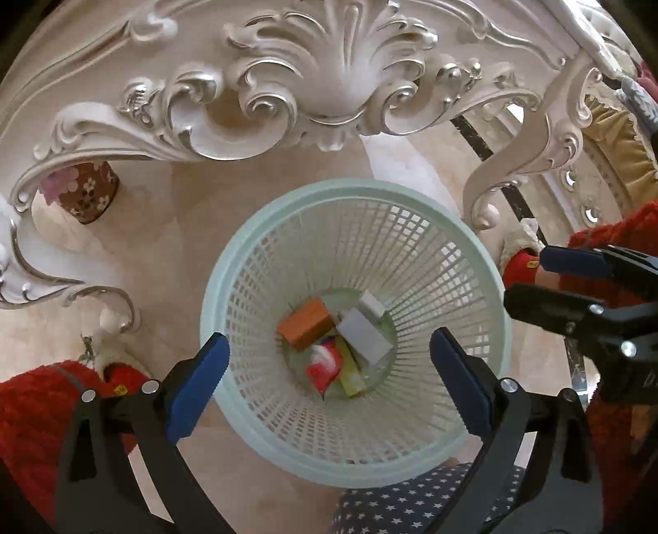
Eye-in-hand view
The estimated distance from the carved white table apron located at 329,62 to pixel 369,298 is 32.4 centimetres.
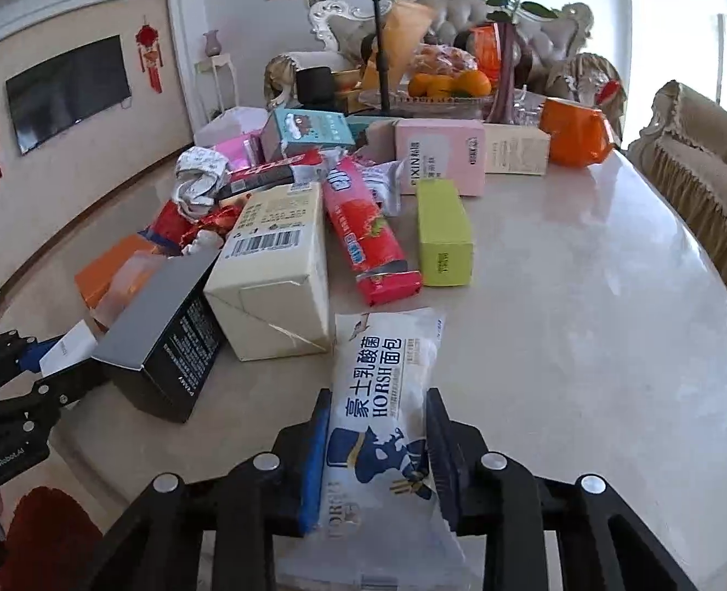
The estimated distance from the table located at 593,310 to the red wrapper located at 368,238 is 13.4 centimetres.
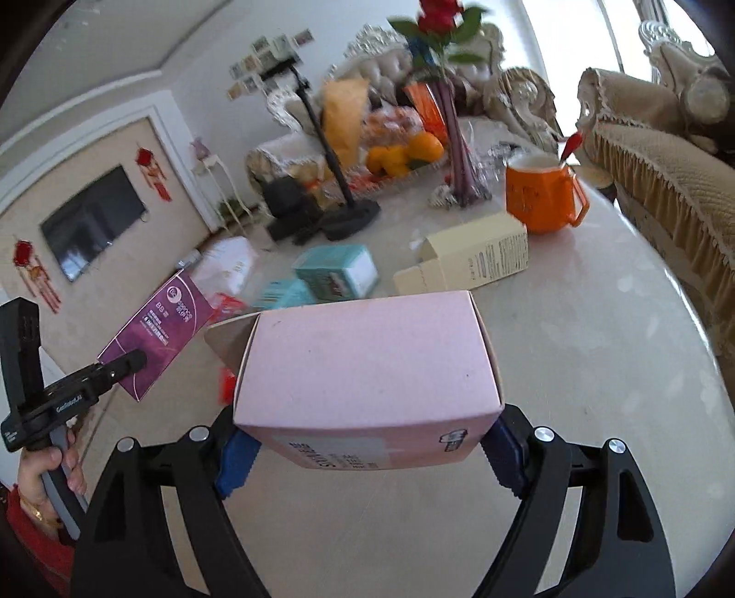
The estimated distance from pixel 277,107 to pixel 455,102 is 124.1 centimetres.
